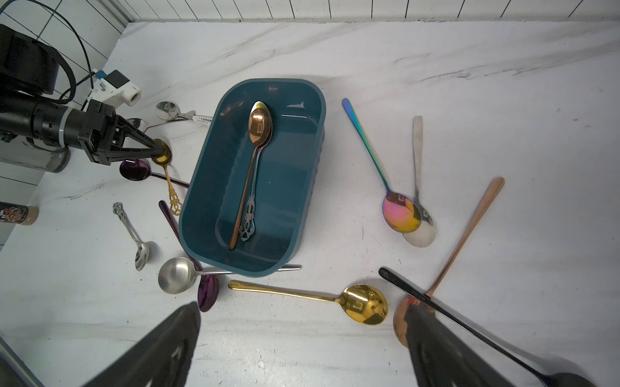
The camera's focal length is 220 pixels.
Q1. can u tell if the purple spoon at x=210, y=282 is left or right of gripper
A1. left

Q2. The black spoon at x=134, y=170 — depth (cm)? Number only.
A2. 40.2

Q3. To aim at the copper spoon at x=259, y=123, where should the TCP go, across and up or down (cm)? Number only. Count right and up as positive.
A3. -6.8, 2.9

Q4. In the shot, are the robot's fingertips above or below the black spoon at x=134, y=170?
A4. below

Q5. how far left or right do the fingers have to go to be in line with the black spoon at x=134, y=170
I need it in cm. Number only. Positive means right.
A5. -31.2

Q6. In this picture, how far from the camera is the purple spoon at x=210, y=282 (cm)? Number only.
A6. 30.6

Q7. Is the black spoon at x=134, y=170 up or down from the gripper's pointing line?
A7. down

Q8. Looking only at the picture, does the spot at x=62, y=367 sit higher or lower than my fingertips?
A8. lower

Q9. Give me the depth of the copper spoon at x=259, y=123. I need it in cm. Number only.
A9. 33.8

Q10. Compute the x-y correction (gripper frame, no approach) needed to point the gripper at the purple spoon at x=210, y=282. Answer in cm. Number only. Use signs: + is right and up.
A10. -13.0, -15.4

